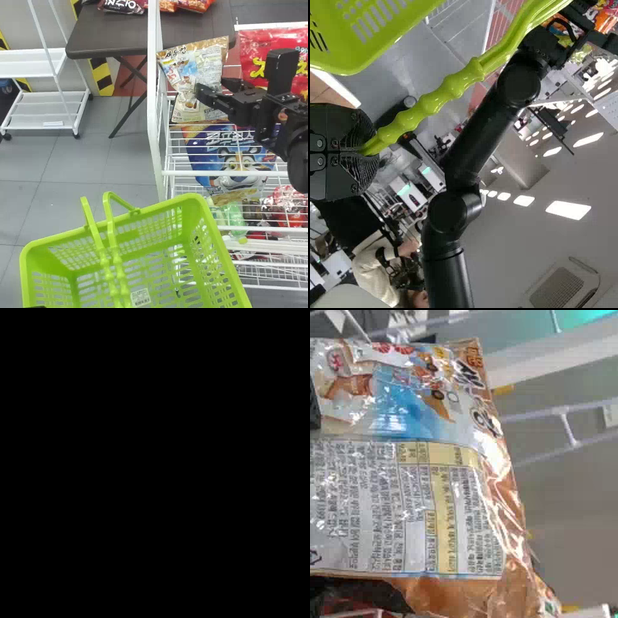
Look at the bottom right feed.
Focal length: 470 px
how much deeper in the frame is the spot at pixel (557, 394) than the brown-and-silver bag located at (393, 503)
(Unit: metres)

It's 1.572 m farther away.

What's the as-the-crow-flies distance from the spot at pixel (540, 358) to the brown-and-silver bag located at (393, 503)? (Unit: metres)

Just about 0.142 m.

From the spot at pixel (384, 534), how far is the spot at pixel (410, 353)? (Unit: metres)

Looks like 0.093 m.

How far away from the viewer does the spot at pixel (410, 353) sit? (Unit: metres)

It's about 0.225 m away.

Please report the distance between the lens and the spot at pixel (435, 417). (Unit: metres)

The camera is 0.206 m from the spot at pixel (435, 417).

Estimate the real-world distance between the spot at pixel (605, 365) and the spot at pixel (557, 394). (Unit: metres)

That's roughly 0.198 m.

